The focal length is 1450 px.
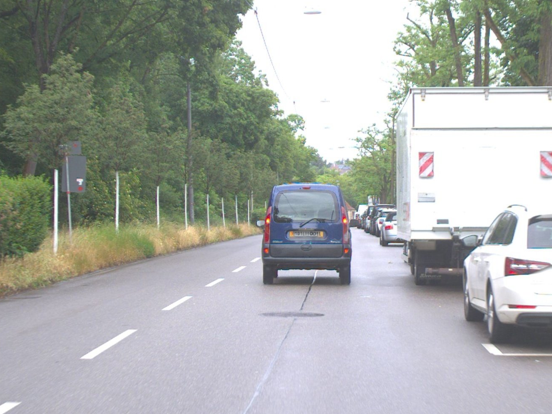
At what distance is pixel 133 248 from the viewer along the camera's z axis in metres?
37.8

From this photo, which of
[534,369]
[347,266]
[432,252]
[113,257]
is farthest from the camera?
[113,257]

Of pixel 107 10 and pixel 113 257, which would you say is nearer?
pixel 113 257

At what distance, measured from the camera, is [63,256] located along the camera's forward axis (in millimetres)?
32553

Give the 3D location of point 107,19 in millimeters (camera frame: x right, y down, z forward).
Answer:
(-6744, -7457, 58105)

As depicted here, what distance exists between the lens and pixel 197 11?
2195 inches

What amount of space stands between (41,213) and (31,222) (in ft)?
1.92

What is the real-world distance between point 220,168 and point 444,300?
47.5 meters

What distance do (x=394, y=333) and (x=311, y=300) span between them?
519 centimetres

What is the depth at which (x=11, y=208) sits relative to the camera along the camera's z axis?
25228mm

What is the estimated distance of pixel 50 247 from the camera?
1106 inches

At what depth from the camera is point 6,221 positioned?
2500 centimetres

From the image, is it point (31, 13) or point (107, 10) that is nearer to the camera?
point (107, 10)

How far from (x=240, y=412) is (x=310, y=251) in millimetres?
14829

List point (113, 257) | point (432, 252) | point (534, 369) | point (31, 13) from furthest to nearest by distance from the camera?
1. point (31, 13)
2. point (113, 257)
3. point (432, 252)
4. point (534, 369)

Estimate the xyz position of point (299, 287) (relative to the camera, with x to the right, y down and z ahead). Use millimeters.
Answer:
(412, 1386, 25232)

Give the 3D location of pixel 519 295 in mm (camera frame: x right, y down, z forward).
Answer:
(2453, 881, 14553)

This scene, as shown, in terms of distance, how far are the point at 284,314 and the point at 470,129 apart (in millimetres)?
6429

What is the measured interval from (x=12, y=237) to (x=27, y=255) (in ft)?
3.85

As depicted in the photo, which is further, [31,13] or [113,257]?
[31,13]

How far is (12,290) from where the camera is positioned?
80.8 feet

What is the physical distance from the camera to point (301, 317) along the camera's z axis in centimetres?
1881

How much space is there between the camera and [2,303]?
74.8 feet
